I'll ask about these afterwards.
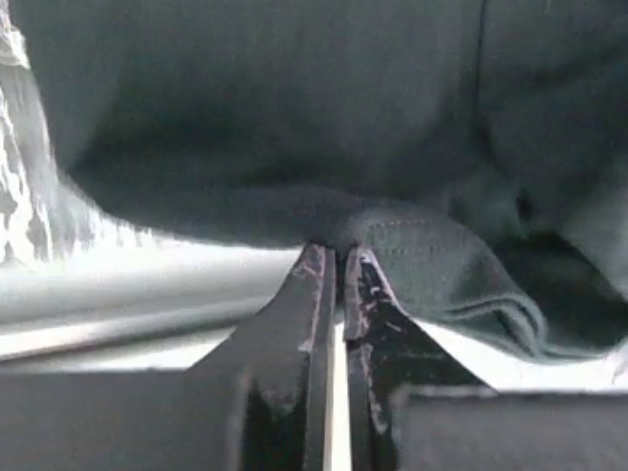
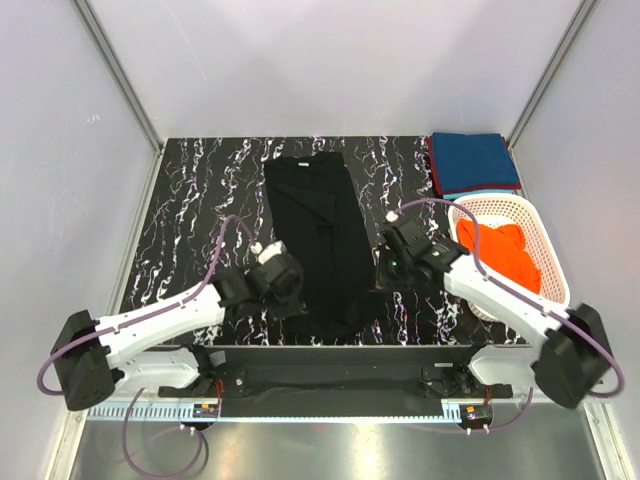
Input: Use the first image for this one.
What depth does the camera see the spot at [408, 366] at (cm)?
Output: approximately 8.5 cm
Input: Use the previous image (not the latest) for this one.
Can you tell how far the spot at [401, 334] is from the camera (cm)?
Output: approximately 9.7 cm
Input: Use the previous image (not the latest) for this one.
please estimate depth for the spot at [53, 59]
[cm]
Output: approximately 19.0 cm
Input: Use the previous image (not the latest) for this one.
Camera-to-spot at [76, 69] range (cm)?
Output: approximately 19.3 cm
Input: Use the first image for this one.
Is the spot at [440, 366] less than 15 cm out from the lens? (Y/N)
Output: Y
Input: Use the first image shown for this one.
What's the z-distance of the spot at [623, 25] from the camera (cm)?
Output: approximately 26.2 cm
